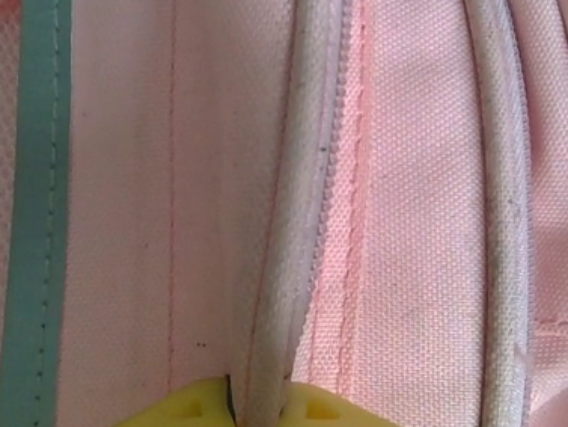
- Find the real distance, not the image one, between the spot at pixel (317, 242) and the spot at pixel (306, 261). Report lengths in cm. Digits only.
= 0.4
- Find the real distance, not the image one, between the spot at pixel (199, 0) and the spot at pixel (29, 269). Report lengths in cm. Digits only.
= 5.5
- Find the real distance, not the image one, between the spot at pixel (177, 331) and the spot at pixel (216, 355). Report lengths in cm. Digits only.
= 0.8
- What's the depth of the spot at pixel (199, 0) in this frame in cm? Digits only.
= 9.7
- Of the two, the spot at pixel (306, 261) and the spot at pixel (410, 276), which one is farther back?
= spot at pixel (410, 276)
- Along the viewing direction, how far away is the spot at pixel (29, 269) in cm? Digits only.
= 9.9
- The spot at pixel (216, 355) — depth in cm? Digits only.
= 9.9
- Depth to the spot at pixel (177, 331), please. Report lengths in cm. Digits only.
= 10.1
